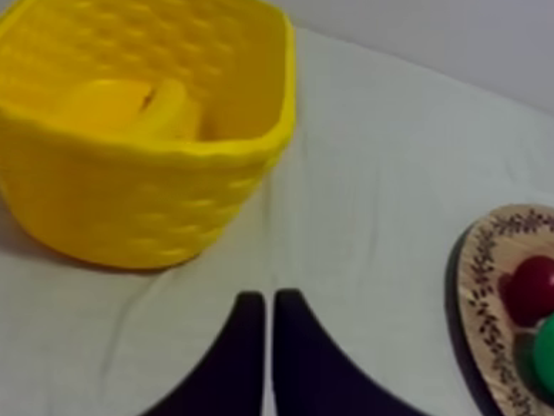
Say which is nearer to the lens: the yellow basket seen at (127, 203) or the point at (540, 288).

yellow basket seen at (127, 203)

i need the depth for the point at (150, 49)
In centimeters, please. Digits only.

45.7

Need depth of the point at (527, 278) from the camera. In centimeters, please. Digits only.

40.1

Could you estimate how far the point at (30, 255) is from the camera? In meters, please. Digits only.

0.333

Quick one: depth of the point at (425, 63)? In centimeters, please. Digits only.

71.8

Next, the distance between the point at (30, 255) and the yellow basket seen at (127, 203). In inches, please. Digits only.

3.8

